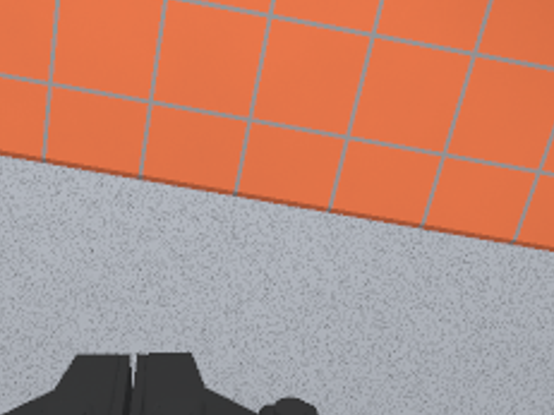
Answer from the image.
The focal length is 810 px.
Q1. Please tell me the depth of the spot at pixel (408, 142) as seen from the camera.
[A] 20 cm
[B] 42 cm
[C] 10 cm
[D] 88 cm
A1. [A] 20 cm

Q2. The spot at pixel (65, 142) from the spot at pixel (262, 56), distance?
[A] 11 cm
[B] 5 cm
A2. [B] 5 cm

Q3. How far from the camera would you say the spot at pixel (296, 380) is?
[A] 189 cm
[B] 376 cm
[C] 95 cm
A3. [C] 95 cm

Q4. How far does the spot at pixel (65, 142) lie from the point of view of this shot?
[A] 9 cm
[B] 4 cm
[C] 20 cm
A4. [C] 20 cm

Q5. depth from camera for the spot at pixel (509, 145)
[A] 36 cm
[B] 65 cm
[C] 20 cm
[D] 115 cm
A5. [C] 20 cm

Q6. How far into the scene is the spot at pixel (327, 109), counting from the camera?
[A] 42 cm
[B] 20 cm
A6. [B] 20 cm

